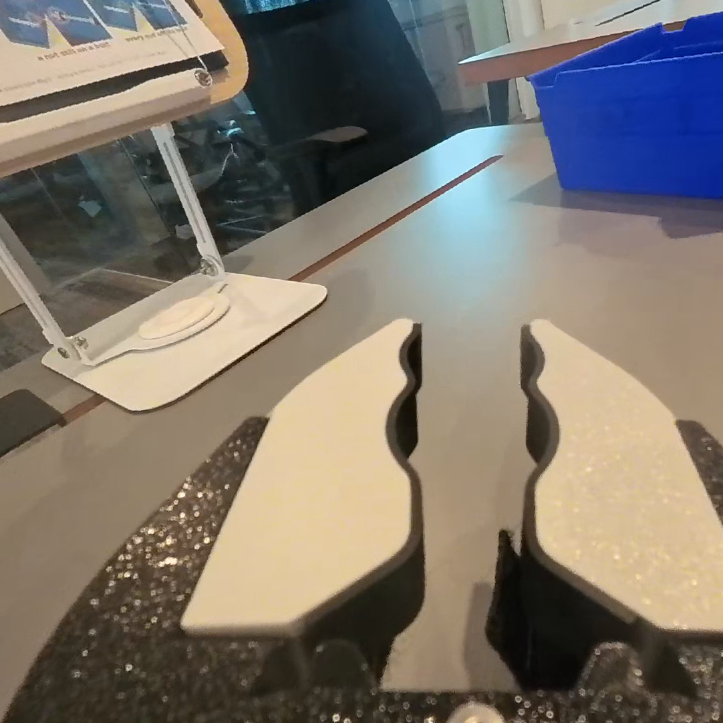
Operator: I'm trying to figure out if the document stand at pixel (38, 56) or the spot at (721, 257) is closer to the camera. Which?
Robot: spot at (721, 257)
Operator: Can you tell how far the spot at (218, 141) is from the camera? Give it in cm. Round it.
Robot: 344
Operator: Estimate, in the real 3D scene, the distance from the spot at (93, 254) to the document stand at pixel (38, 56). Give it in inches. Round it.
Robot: 151
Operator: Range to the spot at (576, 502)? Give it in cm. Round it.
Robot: 7
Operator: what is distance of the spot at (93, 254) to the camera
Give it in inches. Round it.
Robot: 154
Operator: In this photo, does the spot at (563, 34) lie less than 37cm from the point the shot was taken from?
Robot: nope
